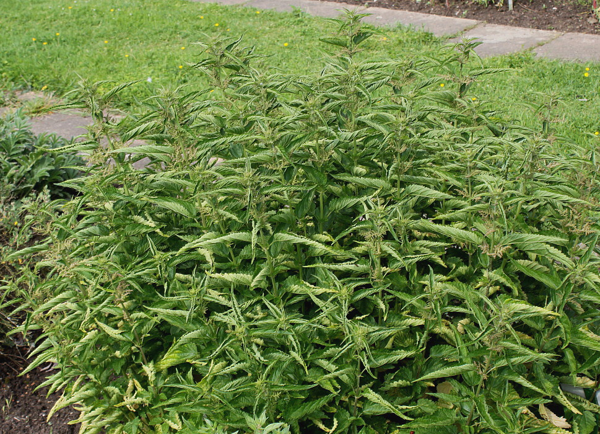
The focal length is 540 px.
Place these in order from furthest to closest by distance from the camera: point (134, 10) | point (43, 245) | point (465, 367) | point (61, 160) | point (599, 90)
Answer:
point (134, 10)
point (599, 90)
point (61, 160)
point (43, 245)
point (465, 367)

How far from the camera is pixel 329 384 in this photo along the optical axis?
2045mm

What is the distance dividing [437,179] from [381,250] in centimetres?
62

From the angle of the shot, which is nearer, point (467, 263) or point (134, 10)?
point (467, 263)

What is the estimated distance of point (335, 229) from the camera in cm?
260

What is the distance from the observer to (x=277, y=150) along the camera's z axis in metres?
2.14

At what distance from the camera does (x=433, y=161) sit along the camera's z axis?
2672 millimetres

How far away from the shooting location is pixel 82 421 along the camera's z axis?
2590 mm

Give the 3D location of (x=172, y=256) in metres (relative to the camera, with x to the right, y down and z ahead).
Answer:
(-0.57, 0.17, 2.39)

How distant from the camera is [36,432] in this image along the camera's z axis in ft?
9.50

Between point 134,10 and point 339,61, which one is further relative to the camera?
point 134,10

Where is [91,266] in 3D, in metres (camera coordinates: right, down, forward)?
(-0.95, 0.23, 2.45)

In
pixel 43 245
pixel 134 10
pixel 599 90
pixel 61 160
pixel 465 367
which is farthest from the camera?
pixel 134 10

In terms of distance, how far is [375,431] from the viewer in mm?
2178

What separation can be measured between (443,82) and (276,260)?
442cm

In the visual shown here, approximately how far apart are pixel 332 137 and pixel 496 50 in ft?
16.4

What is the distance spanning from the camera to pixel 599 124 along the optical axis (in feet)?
16.0

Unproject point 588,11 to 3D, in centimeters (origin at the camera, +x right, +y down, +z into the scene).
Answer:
(395, -281, 735)

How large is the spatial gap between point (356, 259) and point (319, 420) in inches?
26.1

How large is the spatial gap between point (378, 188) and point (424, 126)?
20.3 inches

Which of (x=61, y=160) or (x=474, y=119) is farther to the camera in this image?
(x=61, y=160)

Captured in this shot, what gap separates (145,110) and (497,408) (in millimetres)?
2298

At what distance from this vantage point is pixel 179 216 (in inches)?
108
